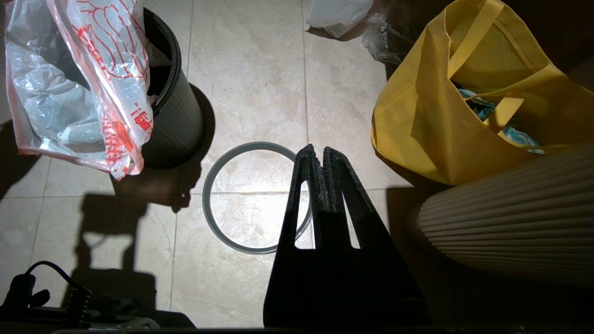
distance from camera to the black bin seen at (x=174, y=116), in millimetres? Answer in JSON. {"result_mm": 542}
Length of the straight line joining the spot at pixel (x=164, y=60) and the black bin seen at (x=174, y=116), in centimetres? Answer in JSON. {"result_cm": 13.0}
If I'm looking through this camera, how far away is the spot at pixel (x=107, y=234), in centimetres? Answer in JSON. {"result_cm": 66.4}
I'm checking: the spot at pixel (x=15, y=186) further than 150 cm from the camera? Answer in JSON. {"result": false}
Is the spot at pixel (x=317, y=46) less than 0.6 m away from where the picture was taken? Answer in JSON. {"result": false}
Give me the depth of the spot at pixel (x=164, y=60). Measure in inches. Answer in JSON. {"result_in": 23.0}
